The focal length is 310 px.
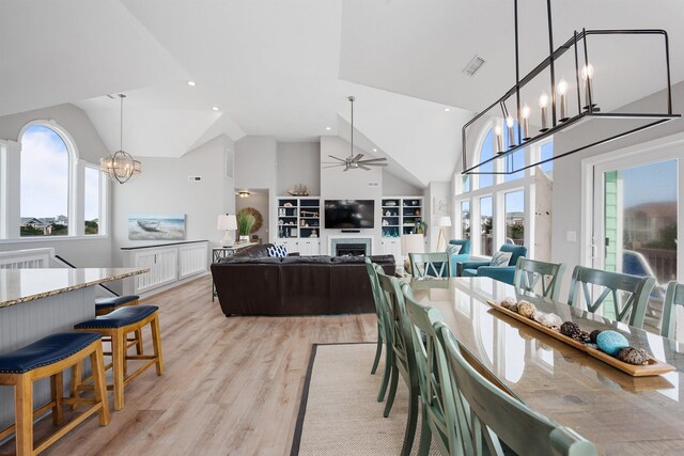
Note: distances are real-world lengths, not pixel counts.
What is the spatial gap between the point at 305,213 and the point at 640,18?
7.91 m

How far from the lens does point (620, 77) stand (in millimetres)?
2699

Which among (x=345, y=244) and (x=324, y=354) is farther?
(x=345, y=244)

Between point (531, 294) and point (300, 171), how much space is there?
8.04 meters

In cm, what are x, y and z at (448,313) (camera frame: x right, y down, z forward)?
(60, 49, 178)

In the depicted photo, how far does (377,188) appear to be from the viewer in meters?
9.06

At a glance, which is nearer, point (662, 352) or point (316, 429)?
point (662, 352)

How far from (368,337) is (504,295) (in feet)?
5.62

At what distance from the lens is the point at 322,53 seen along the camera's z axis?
171 inches

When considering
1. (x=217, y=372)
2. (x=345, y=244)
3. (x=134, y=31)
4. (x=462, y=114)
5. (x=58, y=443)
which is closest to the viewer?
(x=58, y=443)

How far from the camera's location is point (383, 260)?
172 inches

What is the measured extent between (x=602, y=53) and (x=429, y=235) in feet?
21.2

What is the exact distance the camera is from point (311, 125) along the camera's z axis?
7957 millimetres

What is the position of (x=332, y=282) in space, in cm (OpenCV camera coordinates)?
(-12, 74, 423)

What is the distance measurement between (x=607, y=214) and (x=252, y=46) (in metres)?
4.73

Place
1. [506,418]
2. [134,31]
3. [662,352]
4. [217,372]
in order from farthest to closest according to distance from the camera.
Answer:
[134,31] > [217,372] > [662,352] > [506,418]

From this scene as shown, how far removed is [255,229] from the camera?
32.0 feet

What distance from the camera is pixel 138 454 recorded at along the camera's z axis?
1740 mm

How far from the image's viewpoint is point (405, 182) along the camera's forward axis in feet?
31.2

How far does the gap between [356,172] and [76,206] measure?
6535mm

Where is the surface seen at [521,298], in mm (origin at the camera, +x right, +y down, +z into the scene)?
(1212, 478, 2119)

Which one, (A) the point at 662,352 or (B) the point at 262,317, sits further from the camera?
(B) the point at 262,317

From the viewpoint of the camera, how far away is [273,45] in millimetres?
4145
